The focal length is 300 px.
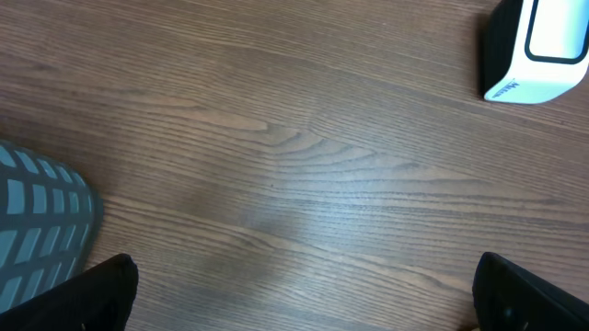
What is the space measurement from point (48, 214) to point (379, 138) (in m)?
0.324

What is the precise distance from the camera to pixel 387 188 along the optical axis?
13.85 inches

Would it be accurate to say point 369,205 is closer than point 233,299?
No

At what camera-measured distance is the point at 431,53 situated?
385 mm

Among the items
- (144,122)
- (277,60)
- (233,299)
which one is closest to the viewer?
(233,299)

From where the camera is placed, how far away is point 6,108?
0.331m

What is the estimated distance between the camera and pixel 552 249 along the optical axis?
14.06 inches

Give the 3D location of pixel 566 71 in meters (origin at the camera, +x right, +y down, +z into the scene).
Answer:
(0.295, -0.104, 0.324)

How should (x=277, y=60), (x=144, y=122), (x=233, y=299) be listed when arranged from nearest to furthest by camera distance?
(x=233, y=299) < (x=144, y=122) < (x=277, y=60)

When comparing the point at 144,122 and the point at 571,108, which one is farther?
the point at 571,108

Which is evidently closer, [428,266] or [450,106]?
[428,266]

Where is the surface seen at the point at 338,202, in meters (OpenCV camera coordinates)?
(0.048, 0.042, 0.345)

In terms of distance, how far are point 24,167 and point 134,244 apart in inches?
5.66

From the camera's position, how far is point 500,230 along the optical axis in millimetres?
355

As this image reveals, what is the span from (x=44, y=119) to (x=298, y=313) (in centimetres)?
35.5

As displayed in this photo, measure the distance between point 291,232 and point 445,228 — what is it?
18.2 centimetres

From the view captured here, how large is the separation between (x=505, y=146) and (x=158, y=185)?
1.382ft

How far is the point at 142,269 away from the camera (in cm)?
31.6

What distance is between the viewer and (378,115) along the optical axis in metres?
0.365

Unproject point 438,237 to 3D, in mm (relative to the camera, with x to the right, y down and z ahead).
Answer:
(166, 83, 348)

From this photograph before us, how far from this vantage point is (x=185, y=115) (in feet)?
1.135

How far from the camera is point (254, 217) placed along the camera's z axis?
0.334 meters

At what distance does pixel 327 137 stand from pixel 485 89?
20.8 cm
